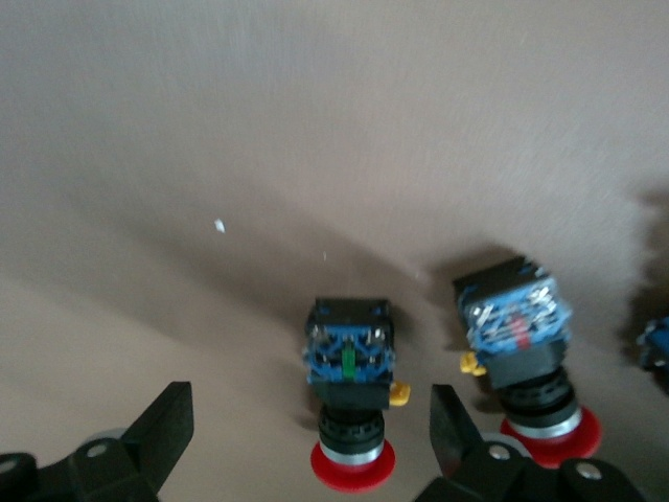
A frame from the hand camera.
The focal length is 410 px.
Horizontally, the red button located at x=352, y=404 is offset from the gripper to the right.
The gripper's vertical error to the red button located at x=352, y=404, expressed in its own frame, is 0.2 cm up.
